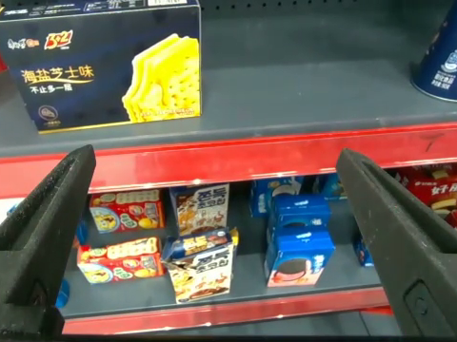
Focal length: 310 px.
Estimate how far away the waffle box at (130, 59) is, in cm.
25.5
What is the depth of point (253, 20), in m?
0.471
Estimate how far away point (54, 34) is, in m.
0.236
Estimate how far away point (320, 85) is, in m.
0.340
